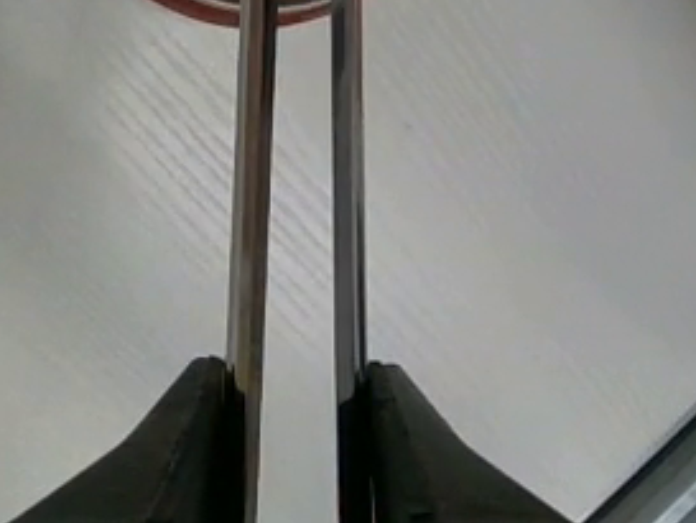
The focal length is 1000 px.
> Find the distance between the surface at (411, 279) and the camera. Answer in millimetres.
Roughly 357 millimetres
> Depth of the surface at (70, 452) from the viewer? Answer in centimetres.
Roughly 33.2 centimetres
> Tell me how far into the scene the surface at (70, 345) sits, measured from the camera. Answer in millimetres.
Roughly 324 millimetres
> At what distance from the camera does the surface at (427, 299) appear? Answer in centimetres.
Roughly 36.1 centimetres
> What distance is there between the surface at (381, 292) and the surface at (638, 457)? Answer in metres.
Roughly 0.137 metres
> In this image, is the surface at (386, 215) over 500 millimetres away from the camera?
No
